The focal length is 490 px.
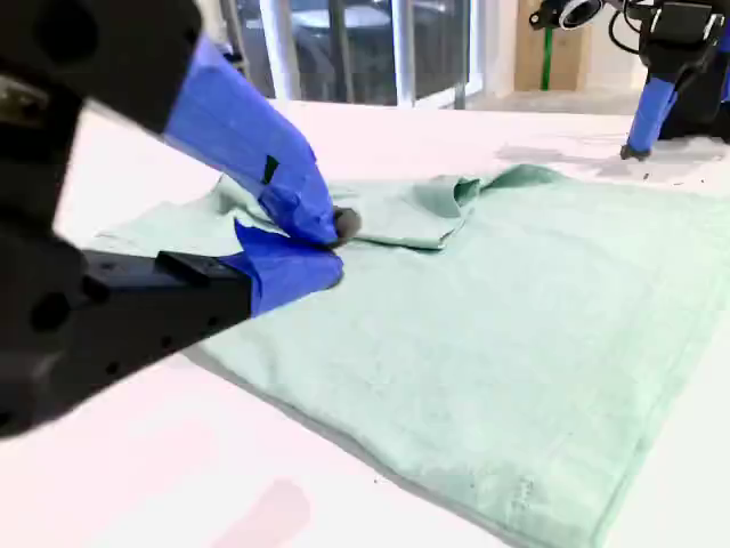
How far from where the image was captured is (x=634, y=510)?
12.7 centimetres

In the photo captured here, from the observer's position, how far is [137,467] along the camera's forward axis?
148mm

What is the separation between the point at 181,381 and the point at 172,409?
0.047ft

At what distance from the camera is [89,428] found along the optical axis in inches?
6.45

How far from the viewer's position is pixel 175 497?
138mm

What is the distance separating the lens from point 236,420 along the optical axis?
16.3cm

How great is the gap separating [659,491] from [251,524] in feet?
0.350

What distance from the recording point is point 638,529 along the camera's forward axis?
0.402 feet

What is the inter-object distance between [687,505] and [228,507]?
0.390 ft

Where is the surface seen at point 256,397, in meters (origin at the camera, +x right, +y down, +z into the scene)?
(-0.047, 0.051, 0.172)

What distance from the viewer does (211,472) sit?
145 mm

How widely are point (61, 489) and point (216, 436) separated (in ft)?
0.137

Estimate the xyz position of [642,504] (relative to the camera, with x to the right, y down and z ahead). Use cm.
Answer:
(6.4, 6.7, 12.9)

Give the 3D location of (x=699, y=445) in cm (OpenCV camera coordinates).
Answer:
(8.9, 5.8, 14.6)

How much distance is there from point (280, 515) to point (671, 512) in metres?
0.100

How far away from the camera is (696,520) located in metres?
0.124

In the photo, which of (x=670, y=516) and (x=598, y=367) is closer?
(x=670, y=516)

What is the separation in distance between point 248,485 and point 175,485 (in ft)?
0.069

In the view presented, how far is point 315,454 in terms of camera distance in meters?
0.148
